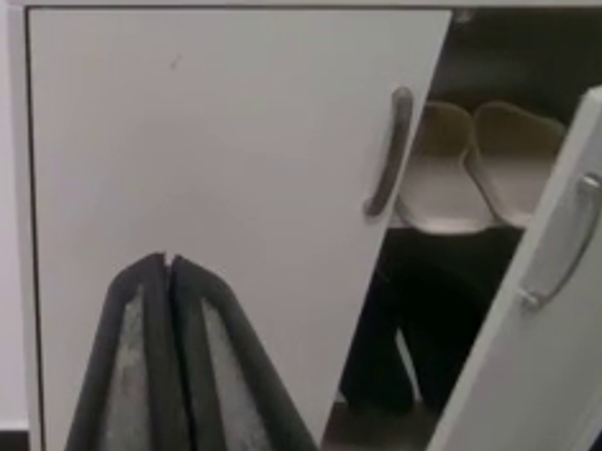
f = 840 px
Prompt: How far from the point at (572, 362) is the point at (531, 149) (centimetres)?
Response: roughly 21.1 cm

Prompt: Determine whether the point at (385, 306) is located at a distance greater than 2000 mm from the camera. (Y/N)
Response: N

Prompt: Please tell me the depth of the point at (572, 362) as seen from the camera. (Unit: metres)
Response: Close to 0.793 m.

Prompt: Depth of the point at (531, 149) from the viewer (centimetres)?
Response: Around 88.2 cm.

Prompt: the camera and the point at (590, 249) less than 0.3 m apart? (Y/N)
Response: N

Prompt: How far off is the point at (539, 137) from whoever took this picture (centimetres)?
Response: It's 88.6 cm away.

